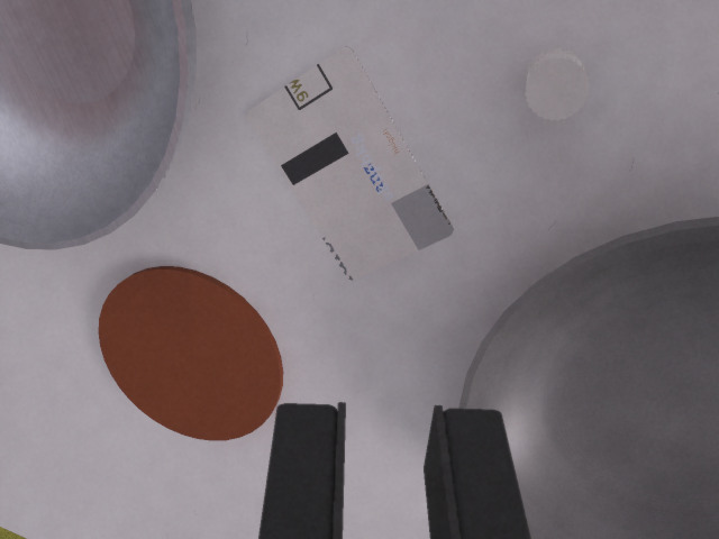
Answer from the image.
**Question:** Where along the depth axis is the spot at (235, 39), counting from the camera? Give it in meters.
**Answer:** 0.244 meters

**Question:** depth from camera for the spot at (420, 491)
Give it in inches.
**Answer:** 12.5 inches

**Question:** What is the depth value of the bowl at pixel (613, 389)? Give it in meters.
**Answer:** 0.259 meters

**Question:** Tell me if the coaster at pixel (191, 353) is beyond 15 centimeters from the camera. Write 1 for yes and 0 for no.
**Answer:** 1

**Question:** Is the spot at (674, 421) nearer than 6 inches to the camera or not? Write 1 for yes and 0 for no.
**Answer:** 0

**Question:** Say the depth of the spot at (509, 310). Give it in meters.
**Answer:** 0.224 meters

